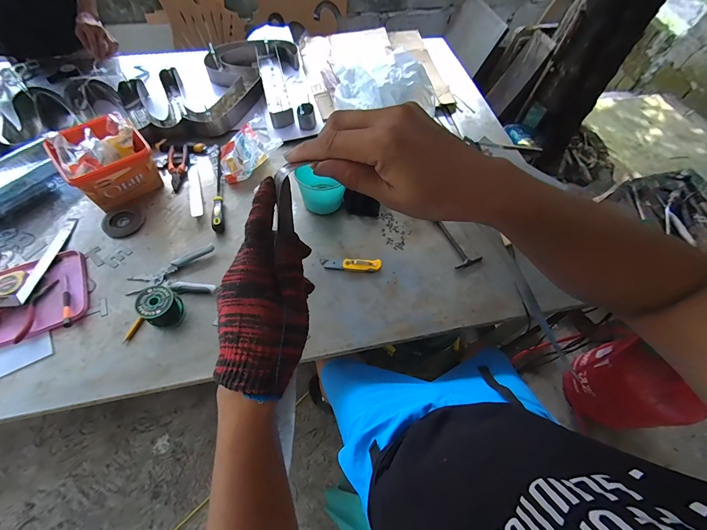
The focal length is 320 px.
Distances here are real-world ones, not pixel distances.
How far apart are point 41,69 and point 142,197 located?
767 mm

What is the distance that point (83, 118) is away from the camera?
100.6cm

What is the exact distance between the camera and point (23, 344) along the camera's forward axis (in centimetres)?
64.4

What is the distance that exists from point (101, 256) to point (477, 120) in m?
1.159

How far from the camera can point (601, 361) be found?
3.937 ft

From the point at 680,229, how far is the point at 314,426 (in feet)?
5.037

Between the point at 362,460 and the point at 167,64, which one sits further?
the point at 167,64

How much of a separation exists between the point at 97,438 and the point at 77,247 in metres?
0.859

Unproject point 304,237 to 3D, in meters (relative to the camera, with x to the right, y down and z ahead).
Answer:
(-0.122, -0.069, 0.798)

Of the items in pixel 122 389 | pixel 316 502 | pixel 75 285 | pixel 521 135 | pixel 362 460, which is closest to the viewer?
pixel 362 460

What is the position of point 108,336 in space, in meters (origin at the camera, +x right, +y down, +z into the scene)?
(-0.505, 0.146, 0.666)

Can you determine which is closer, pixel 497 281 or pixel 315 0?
pixel 497 281

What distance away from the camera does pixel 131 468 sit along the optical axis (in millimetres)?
1164

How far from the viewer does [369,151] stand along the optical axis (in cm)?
22.9

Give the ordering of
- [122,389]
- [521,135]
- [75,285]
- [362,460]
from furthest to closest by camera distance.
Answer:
1. [521,135]
2. [75,285]
3. [122,389]
4. [362,460]

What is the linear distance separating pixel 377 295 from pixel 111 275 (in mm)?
610

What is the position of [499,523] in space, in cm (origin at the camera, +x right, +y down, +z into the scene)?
(14.2, 25.0, 31.3)

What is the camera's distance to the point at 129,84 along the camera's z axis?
1.026m

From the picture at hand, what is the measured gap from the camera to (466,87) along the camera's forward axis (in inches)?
45.35

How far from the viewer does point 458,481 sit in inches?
15.27

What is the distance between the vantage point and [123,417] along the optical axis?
123.0 cm

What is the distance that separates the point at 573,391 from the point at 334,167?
1.545 metres

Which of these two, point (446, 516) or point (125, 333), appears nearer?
point (446, 516)
